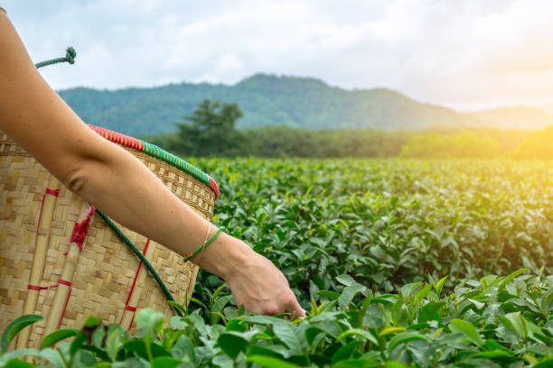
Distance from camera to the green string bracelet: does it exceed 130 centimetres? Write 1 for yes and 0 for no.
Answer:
0
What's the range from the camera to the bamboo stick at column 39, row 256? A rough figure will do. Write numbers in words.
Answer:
eighty-three centimetres
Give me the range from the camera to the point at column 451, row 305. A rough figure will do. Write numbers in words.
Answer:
eighty-five centimetres
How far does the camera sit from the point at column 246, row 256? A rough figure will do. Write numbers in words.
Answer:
eighty-two centimetres
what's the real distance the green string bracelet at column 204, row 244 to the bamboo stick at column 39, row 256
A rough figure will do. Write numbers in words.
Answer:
twenty-two centimetres
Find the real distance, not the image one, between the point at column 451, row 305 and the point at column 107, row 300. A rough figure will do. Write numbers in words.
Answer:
forty-six centimetres
